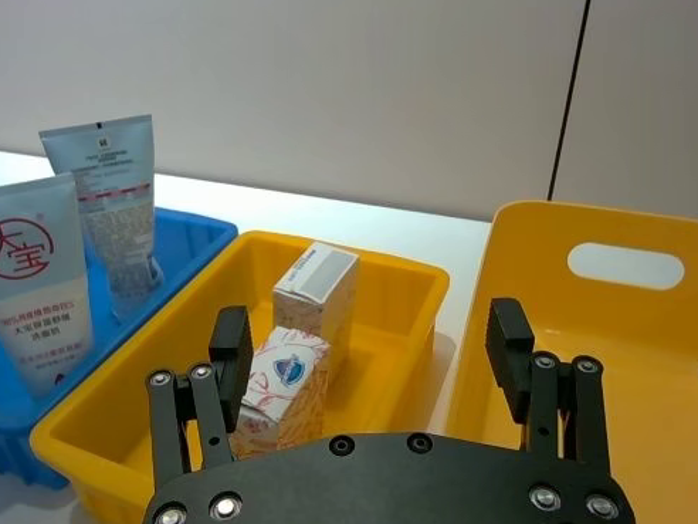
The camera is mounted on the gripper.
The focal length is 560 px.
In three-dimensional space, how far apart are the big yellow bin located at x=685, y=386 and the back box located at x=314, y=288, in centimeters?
30 cm
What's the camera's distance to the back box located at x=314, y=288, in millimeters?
328 mm
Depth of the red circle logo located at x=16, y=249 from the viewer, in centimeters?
31 cm
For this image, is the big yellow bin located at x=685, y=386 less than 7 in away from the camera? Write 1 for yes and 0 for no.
0
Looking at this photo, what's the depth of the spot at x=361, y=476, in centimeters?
12 cm
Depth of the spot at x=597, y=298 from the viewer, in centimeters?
44 cm
